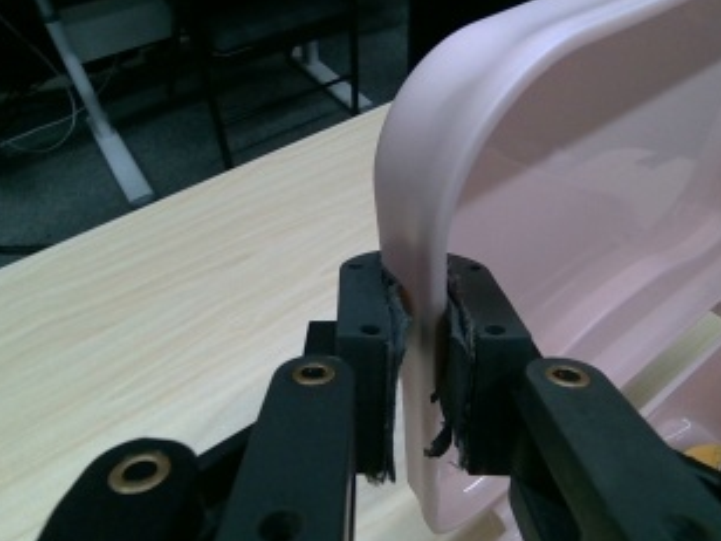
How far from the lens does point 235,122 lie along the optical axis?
5.488 ft

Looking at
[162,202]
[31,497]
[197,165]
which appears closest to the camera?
[31,497]

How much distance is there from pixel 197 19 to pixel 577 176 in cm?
120.6

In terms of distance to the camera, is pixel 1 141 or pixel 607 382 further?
pixel 1 141

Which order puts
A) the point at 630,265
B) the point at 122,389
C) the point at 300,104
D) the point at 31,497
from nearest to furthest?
1. the point at 630,265
2. the point at 31,497
3. the point at 122,389
4. the point at 300,104

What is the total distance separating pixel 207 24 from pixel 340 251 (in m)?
1.008

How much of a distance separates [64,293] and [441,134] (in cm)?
41.7

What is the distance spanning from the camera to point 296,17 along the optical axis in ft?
4.004

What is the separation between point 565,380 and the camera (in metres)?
0.072

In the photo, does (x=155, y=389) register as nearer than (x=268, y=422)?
No

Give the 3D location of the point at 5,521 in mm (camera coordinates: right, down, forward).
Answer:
(-209, 148, 300)

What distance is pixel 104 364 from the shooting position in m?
0.368

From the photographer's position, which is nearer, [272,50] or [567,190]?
[567,190]

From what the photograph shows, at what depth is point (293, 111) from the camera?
171.2cm

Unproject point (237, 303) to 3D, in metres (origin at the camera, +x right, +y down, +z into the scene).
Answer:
(-0.096, 0.026, 0.399)

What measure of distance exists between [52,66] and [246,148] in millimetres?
733

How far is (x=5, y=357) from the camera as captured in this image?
0.374m

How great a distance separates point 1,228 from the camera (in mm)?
1389

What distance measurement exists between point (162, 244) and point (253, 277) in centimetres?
9.4

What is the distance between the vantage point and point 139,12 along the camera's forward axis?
1.436 m

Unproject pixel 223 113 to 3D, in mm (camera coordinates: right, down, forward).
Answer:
(-458, -527, 1712)

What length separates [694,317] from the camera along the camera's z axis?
0.243 meters

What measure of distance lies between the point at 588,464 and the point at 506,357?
0.079 feet
